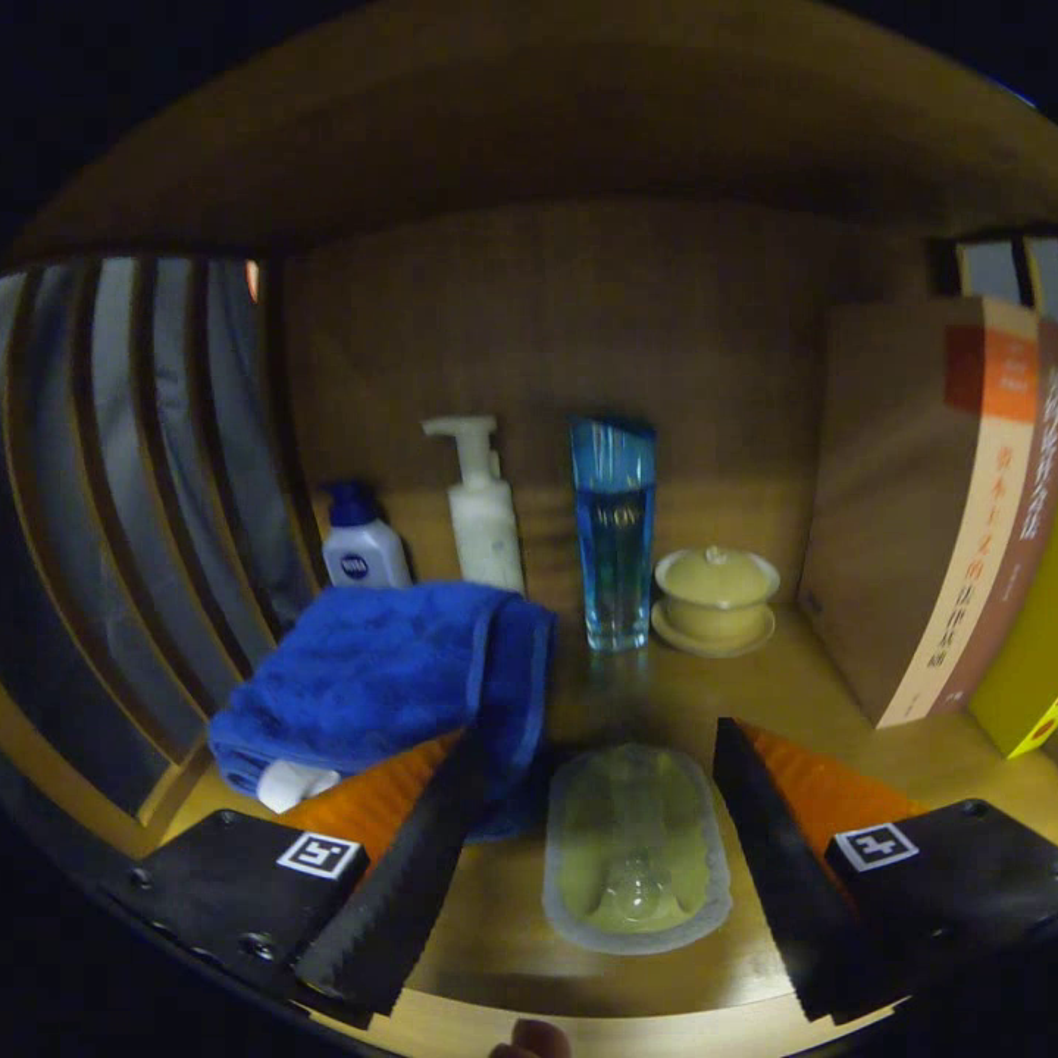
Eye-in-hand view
Straight-line distance, the lotion pump at (479, 507) to the blue bottle at (613, 532): 3.9 inches.
The blue bottle at (613, 532) is approximately 2.0 inches in width.
The distance from the camera to the blue bottle at (613, 532) is 12.2 inches.
The distance from the camera to the lidded cup at (717, 595) is 12.1 inches.
When the lotion pump at (479, 507) and the blue towel at (387, 676) are compared by distance to the camera, the closer is the blue towel.
